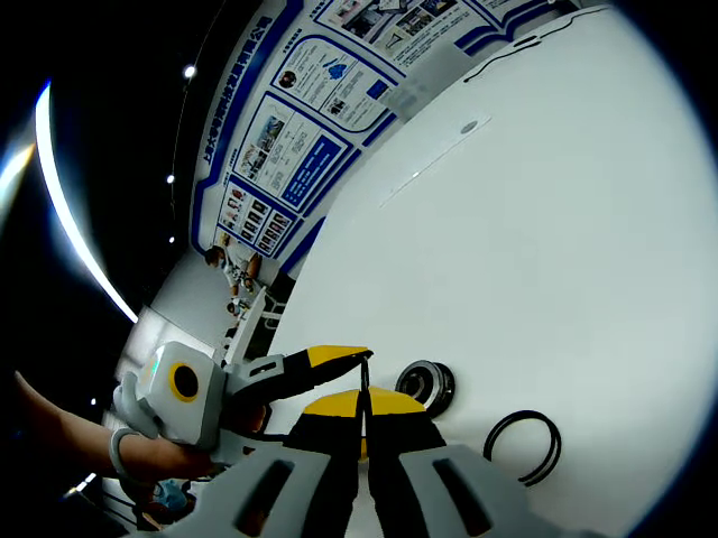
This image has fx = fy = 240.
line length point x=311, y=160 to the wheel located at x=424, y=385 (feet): 8.2
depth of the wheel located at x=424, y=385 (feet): 0.5
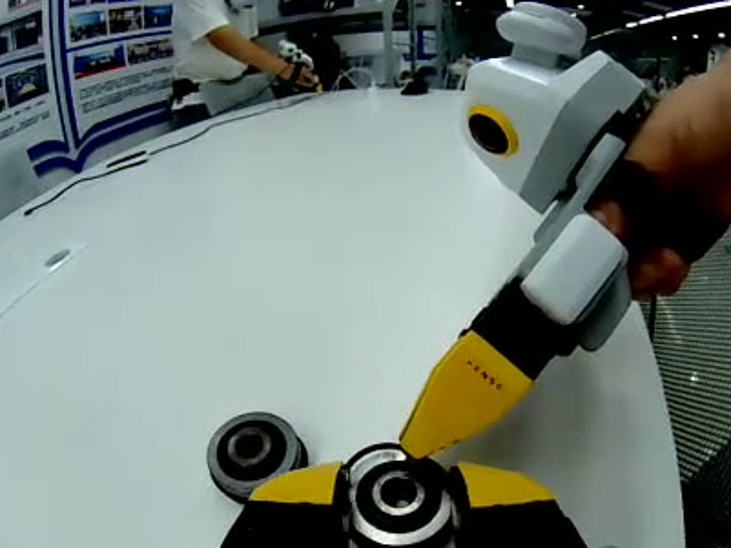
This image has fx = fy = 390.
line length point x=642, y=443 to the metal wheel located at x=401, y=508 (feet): 0.4
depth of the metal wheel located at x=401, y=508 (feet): 0.4
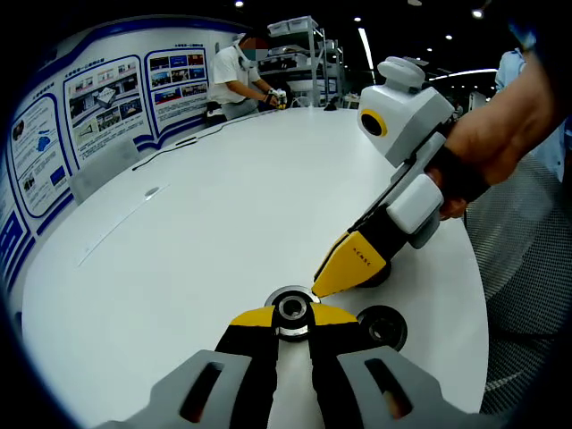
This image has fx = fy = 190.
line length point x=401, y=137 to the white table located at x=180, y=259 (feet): 0.8
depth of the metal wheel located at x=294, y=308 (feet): 0.4
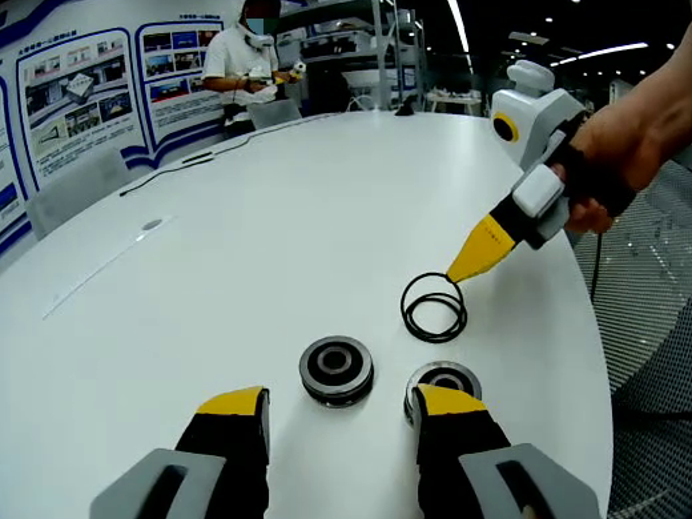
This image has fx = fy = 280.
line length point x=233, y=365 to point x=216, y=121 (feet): 8.9
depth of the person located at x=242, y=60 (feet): 4.0
